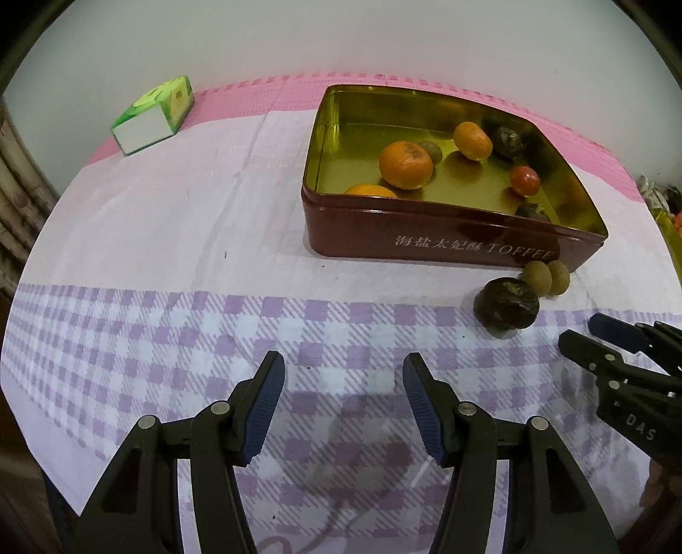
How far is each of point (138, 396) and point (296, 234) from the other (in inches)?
6.16

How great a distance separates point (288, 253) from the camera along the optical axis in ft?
0.550

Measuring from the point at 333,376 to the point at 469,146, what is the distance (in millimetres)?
226

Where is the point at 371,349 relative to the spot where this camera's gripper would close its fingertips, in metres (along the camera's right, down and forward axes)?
(0.017, -0.002, 0.009)

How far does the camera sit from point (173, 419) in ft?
0.387

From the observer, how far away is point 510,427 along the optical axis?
65mm

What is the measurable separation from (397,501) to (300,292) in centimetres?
13.2

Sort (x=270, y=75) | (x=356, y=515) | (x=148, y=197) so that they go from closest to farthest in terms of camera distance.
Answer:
1. (x=356, y=515)
2. (x=148, y=197)
3. (x=270, y=75)

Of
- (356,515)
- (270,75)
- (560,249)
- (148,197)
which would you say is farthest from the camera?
(270,75)

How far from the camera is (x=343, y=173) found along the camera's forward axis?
0.204 m

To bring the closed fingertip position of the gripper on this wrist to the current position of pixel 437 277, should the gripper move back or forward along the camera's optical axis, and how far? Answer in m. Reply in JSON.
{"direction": "forward", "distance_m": 0.030}

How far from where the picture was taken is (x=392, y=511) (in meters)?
0.099

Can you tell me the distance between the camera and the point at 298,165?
210 millimetres

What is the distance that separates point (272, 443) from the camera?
0.117m

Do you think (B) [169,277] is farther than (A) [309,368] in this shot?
Yes

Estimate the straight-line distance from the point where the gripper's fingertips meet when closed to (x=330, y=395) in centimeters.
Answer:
2.1

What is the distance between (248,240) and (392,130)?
18.9 centimetres

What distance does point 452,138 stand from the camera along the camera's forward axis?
0.237 meters

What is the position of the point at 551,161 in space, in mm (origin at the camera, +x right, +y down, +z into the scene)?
(215, -130, 181)

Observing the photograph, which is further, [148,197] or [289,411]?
[148,197]

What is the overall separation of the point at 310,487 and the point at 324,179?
21.3cm

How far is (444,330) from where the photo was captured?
0.144m

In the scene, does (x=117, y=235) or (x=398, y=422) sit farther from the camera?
(x=117, y=235)

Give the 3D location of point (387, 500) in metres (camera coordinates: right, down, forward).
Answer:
(0.024, 0.110, 0.102)

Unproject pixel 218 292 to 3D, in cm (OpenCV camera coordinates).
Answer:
(-7.8, 0.2, 15.5)

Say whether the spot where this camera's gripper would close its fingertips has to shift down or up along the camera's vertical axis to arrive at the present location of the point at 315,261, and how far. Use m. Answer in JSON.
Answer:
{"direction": "up", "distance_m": 0.052}

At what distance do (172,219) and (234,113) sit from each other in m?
0.194
